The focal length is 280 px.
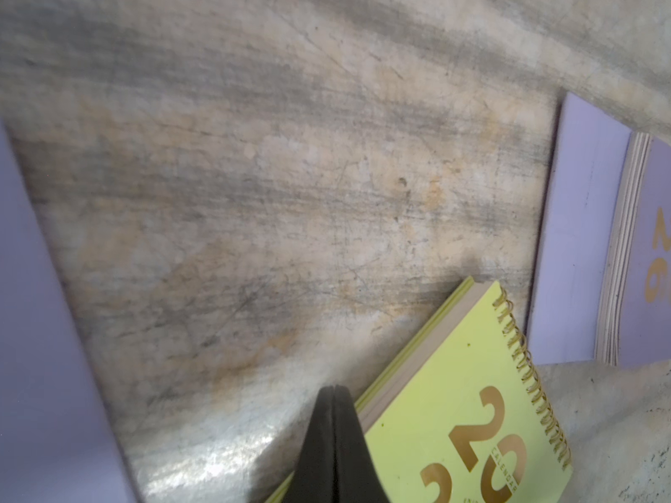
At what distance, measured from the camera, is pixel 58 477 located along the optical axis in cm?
7.6

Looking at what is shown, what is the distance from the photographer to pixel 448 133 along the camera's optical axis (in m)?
0.13

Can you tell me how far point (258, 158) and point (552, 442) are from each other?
0.720 ft

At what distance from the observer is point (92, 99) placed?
79 millimetres

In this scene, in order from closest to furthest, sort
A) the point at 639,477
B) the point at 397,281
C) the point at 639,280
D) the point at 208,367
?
the point at 208,367 < the point at 397,281 < the point at 639,280 < the point at 639,477

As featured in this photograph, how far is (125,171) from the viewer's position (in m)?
0.08

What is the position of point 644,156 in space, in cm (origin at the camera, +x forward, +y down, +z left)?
(19.0, -6.1, -21.0)

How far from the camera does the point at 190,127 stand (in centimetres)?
8.9

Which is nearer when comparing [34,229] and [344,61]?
[34,229]

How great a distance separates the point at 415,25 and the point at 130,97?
11.4 cm

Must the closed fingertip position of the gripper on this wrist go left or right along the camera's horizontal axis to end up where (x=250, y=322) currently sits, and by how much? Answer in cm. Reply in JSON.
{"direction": "left", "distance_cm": 3.1}

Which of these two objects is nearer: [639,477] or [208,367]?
[208,367]

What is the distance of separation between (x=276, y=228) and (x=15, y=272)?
6.8 centimetres

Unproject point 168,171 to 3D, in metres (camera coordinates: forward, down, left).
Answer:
(0.088, -0.024, 0.052)

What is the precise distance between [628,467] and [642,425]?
0.04 m

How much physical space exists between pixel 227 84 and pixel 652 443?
1.464ft

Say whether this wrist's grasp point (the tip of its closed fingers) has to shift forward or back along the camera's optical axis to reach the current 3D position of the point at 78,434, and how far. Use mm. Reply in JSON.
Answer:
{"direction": "back", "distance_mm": 19}

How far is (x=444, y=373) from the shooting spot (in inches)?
4.91

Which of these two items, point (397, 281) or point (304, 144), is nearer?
point (304, 144)

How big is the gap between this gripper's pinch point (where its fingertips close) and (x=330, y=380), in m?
0.02

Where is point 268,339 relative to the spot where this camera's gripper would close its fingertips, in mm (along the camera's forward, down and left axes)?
(10, -18, 25)

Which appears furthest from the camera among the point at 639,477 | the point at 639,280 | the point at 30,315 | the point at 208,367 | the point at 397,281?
the point at 639,477

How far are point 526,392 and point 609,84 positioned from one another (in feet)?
0.65

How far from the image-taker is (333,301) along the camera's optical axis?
116 millimetres

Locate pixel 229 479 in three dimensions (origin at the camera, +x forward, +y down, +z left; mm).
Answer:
(105, 78, 39)

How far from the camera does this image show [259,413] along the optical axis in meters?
0.11

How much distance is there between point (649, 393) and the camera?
0.854 ft
